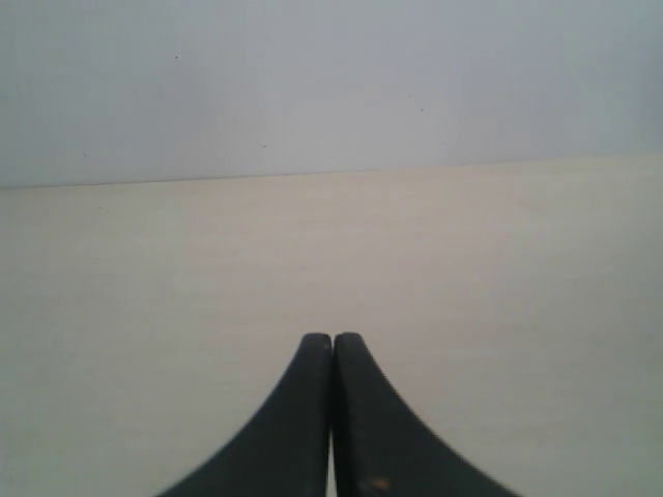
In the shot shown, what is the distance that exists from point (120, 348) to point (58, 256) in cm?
19.0

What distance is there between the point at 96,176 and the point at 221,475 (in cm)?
71.7

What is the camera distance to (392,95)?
2.093ft

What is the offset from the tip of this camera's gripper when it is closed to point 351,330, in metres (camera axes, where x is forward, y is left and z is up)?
(0.303, -0.019, -0.052)

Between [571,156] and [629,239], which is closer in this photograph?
[629,239]

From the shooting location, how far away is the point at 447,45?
60.4cm

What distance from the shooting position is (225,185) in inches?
27.00

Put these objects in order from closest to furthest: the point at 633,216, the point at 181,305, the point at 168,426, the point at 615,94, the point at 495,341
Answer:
1. the point at 168,426
2. the point at 495,341
3. the point at 181,305
4. the point at 633,216
5. the point at 615,94

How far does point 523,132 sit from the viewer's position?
26.09 inches

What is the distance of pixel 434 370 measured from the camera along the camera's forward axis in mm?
383

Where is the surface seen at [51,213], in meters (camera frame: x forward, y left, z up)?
(0.644, 0.348, 0.020)

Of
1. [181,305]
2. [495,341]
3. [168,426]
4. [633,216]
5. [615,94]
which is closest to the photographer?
[168,426]

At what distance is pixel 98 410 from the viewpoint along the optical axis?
0.371m

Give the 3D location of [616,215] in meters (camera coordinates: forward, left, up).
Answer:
(0.555, -0.309, 0.015)

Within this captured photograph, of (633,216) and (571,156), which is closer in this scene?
(633,216)

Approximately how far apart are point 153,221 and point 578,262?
1.525 ft

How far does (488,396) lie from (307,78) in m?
0.427

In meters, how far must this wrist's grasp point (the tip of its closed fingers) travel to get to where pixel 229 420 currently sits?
0.264

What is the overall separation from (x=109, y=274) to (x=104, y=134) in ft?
0.784

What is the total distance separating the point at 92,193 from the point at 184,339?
35.4 centimetres

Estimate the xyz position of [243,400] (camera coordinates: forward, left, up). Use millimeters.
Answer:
(370, 62, -123)

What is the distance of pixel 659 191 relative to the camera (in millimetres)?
598

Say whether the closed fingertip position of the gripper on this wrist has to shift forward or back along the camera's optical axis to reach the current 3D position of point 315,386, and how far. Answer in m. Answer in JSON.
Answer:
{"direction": "back", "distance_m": 0.029}

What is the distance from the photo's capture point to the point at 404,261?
1.658 feet

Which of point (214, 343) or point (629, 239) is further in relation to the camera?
point (629, 239)

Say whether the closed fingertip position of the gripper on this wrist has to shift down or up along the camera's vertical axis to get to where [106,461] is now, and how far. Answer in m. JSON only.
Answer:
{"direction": "down", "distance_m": 0.118}

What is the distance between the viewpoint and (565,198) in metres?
0.597
